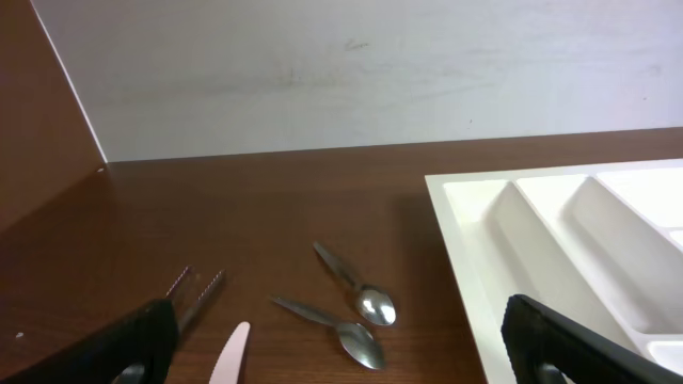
Point x=344, y=170 is at a depth of 546 millimetres.
Of point x=282, y=108 and point x=124, y=328, the more remote from the camera is point x=282, y=108.
The distance between the lens and point x=494, y=293 is 305 millimetres.
From the lens, point x=41, y=253 is about 433 millimetres away.
From point x=41, y=253 to point x=553, y=298 it is 574 millimetres.
